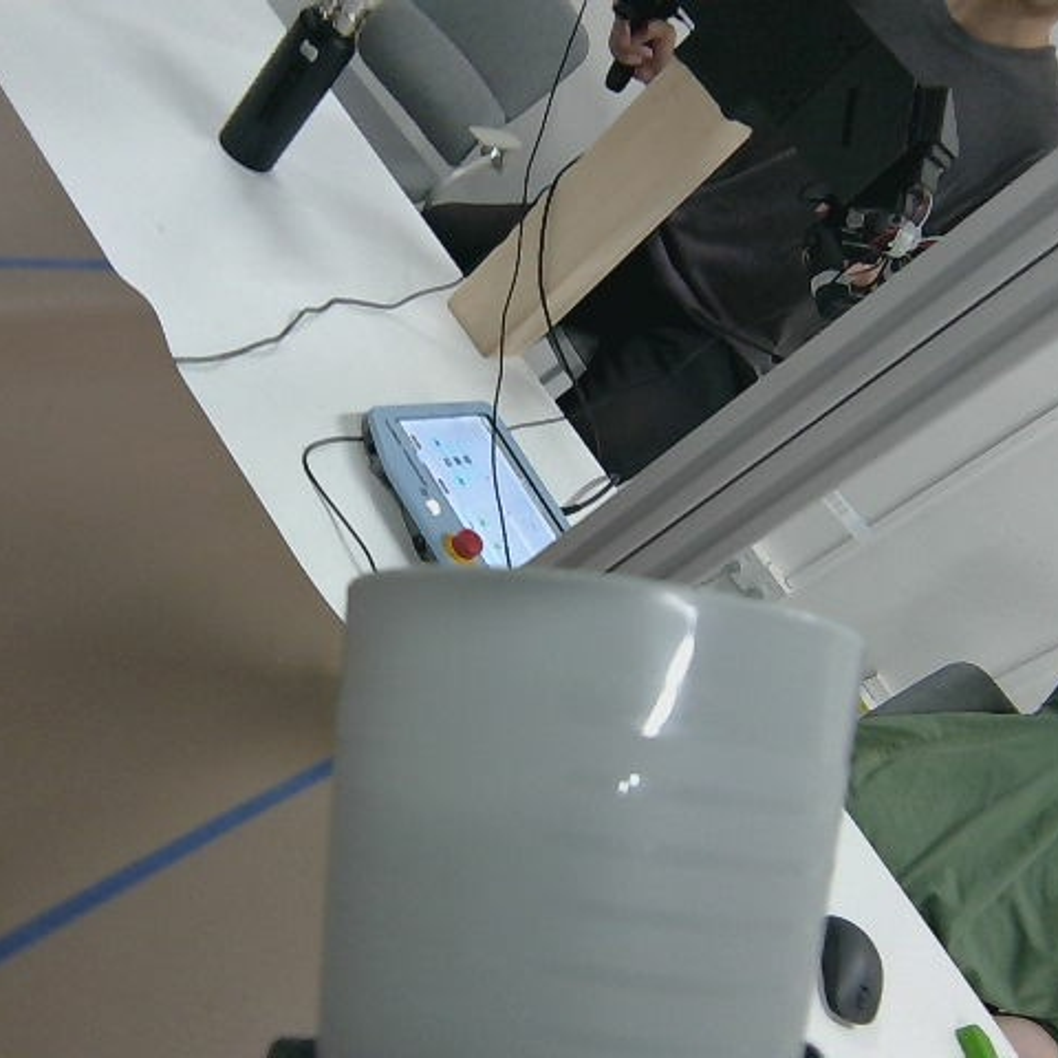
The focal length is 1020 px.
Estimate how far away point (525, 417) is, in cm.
126.0
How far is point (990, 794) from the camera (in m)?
1.402
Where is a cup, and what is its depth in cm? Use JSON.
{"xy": [589, 794], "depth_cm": 10.7}
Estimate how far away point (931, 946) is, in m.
1.166
